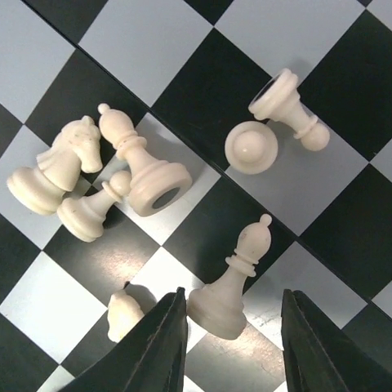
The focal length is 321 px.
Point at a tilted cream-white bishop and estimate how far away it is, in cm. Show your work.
Position in the image: (236, 282)
Edge pixels: (210, 332), (241, 230)
Apparent span = √((241 − 210)² + (332 − 230)²) = 107 px
Physical span ≈ 3.2 cm
Depth = focal length × physical span / apparent span = 321 × 3.2 / 107 = 9.6 cm
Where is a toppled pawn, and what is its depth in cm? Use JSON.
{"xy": [293, 106], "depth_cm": 8.7}
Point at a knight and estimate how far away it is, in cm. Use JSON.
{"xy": [52, 171], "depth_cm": 9.7}
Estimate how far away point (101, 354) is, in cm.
11.7
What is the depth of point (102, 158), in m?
0.106
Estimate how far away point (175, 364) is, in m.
0.082
